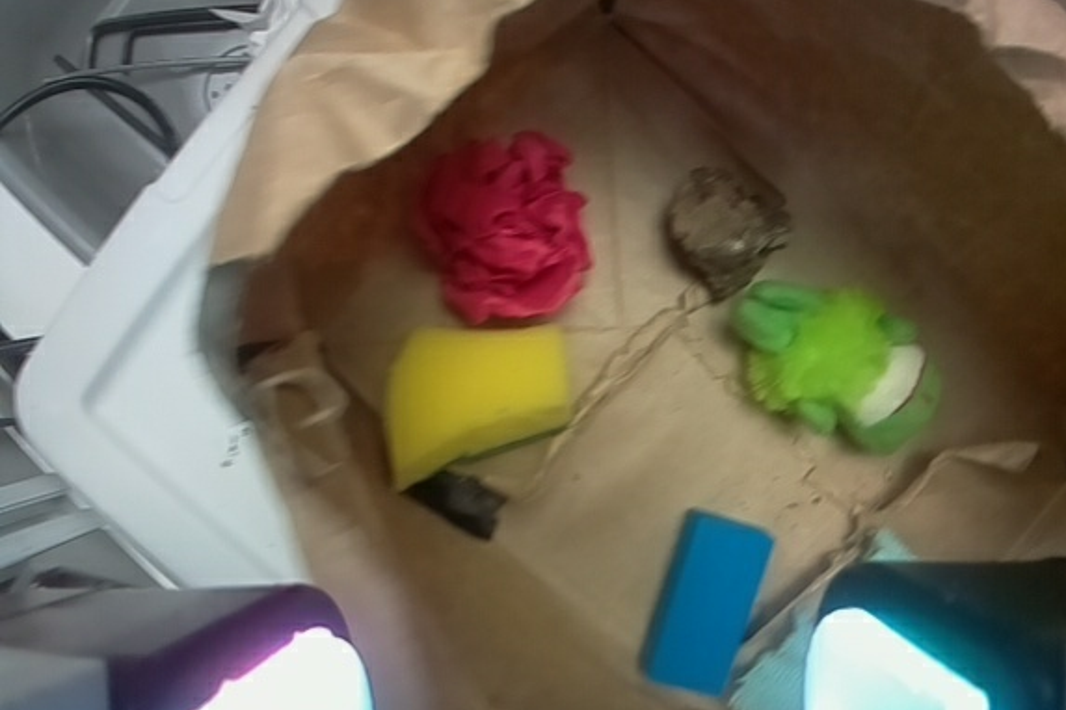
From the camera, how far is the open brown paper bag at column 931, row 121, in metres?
0.161 metres
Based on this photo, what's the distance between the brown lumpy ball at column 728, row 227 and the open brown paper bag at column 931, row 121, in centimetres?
6.1 centimetres
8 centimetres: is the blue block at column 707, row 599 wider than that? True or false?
false
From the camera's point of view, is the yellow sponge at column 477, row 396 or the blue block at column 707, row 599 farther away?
the blue block
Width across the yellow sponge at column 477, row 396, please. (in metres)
0.039 metres
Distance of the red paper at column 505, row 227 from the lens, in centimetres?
17.7 centimetres
